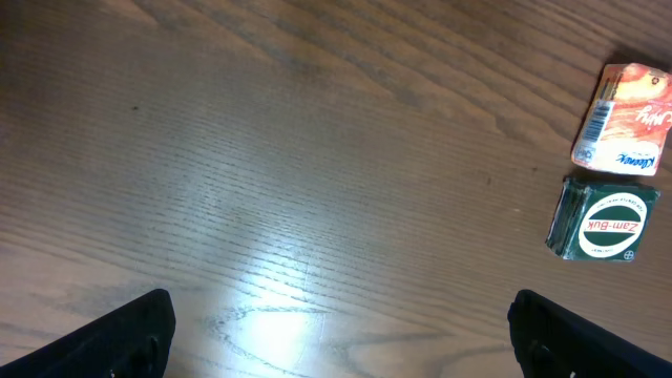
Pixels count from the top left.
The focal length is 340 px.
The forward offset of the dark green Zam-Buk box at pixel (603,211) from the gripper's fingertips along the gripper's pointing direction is 154 mm.
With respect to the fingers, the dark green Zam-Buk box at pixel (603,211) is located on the right.
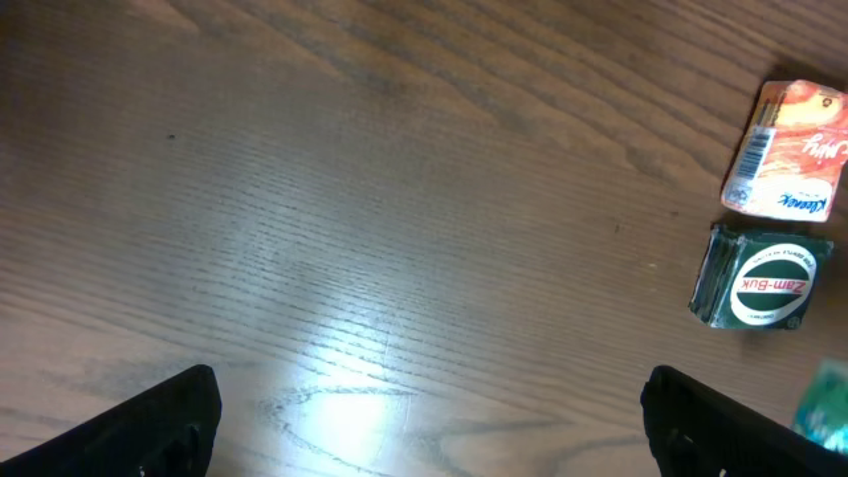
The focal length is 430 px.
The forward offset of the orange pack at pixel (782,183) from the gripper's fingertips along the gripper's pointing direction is 160 mm.
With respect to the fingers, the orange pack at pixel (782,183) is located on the right.
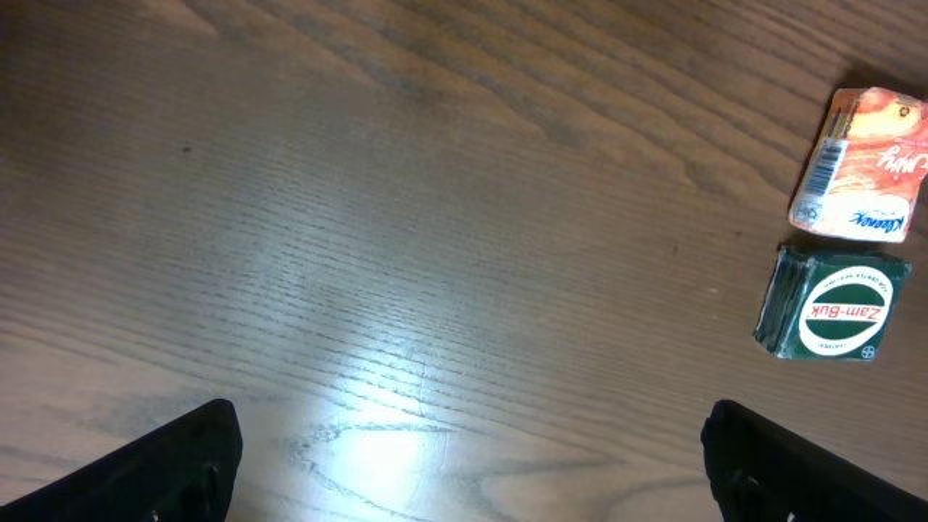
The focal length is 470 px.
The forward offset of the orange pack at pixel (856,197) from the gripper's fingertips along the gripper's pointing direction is 160 mm.
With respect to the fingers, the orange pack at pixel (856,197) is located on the right.
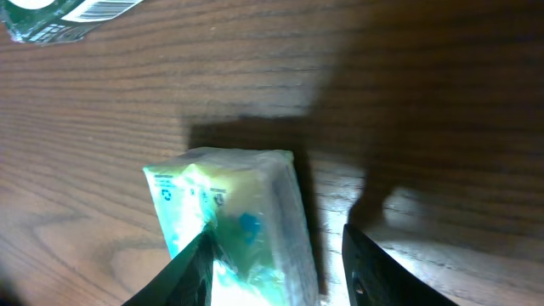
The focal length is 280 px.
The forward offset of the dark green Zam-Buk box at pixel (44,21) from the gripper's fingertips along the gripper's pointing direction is 30 mm.
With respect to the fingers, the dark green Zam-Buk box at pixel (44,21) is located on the left.
